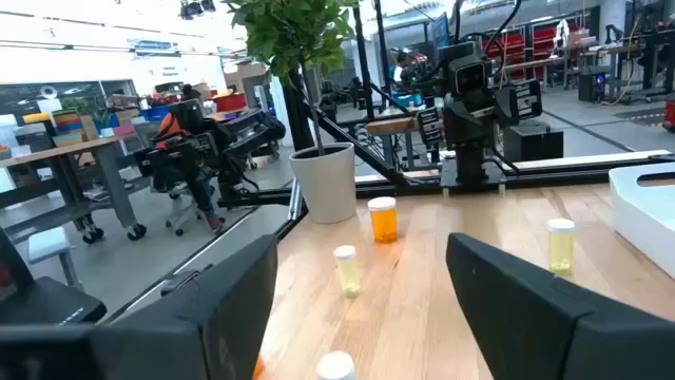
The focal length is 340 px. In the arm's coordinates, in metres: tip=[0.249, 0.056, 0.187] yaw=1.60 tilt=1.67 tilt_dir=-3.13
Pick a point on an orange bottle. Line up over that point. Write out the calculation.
Orange bottle: pixel (384, 221)
Spot straight below the gripper: below the image
Gap right in the image ≈ 0.033 m
Gap up in the image ≈ 0.409 m
Image right, in the arm's axes = (cos(yaw), sin(yaw)) = (cos(1.60), sin(1.60)) = (-0.029, 1.000)
Image up, in the arm's axes = (-sin(yaw), cos(yaw)) = (-1.000, -0.029)
Move = gap right * image right + gap up * image up = 0.033 * (-0.029, 1.000) + 0.409 * (-1.000, -0.029) = (-0.410, 0.021) m
Target = tip + move = (0.249, 0.056) + (-0.410, 0.021) = (-0.161, 0.077) m
Length of the move = sqrt((-0.410)^2 + 0.021^2) = 0.411 m
Lined up to begin with (within 0.02 m)? 0.411 >= 0.02, so no
